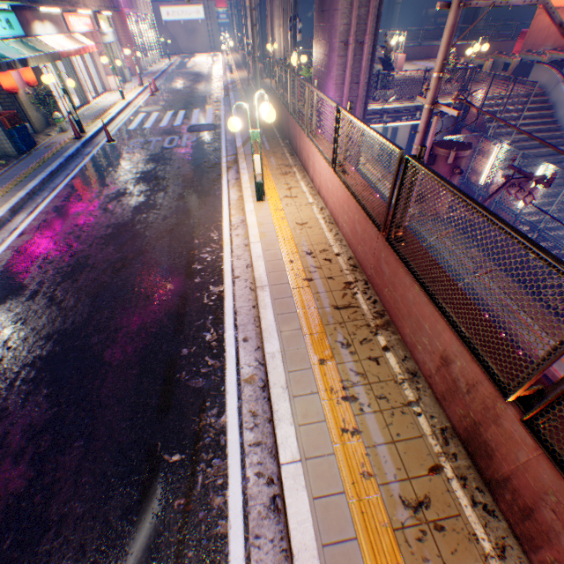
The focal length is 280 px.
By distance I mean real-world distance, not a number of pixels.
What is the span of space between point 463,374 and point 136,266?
5.89m

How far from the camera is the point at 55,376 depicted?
4.09 m

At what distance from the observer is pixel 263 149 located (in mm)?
10289

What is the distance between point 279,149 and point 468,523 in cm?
1054

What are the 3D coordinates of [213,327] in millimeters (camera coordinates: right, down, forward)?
(-1126, 748, 4648)

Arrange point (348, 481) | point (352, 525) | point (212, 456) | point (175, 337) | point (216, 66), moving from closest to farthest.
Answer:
point (352, 525) < point (348, 481) < point (212, 456) < point (175, 337) < point (216, 66)

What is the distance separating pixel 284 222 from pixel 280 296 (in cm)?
238

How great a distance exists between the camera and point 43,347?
14.7 ft

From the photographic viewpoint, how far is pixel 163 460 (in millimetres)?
3256

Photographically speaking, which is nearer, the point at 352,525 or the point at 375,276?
the point at 352,525

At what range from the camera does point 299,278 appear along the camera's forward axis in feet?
16.8

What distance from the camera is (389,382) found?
3633 mm

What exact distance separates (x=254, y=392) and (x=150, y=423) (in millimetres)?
1345

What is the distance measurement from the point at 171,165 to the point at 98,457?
9340 millimetres

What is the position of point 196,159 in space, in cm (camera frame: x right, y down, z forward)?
(-312, -447, 1034)

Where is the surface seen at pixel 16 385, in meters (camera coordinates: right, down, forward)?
(-3.78, 1.47, 4.01)

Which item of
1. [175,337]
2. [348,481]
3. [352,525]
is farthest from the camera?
[175,337]

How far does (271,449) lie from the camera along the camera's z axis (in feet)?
10.8

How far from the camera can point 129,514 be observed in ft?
9.54

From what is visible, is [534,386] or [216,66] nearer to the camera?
[534,386]

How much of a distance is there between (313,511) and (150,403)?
7.81 ft

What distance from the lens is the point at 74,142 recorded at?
1174cm

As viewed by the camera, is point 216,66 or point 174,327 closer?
point 174,327
